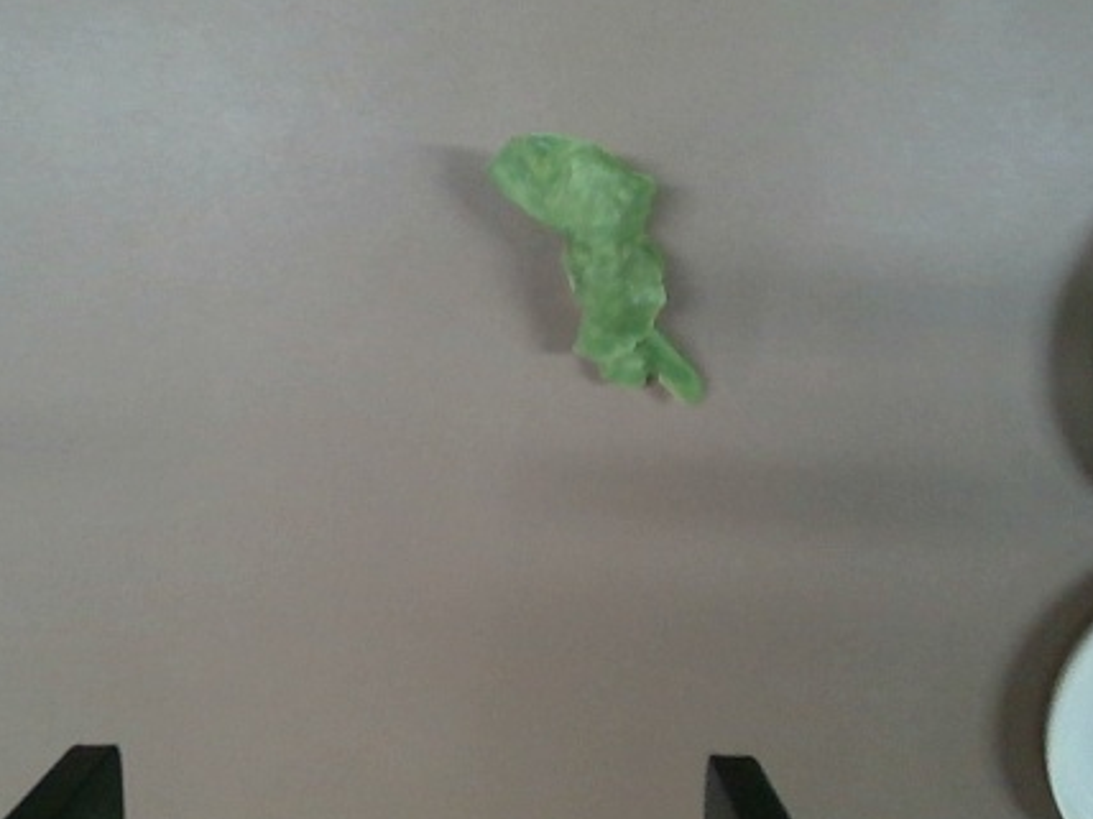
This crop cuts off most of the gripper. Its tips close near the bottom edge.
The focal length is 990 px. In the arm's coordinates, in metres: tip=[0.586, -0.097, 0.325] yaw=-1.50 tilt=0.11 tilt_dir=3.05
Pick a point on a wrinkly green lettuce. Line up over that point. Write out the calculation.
Wrinkly green lettuce: at (603, 264)
Spot straight below the gripper: (469, 422)
Error right in the picture ≈ 0.060 m
Error up in the picture ≈ 0.078 m
Picture right, in the arm's axes = (cos(yaw), sin(yaw)) = (cos(-1.50), sin(-1.50)) = (0.071, -0.997)
Picture up, in the arm's axes = (-sin(yaw), cos(yaw)) = (0.997, 0.071)
Move = error right × picture right + error up × picture up = 0.060 × (0.071, -0.997) + 0.078 × (0.997, 0.071) = (0.082, -0.054) m
New position = tip + move = (0.586, -0.097) + (0.082, -0.054) = (0.668, -0.151) m
Distance to move = √(0.082² + (-0.054)²) = 0.098 m
Lined up before moving (within 0.02 m)? 0.098 ≥ 0.02, so no
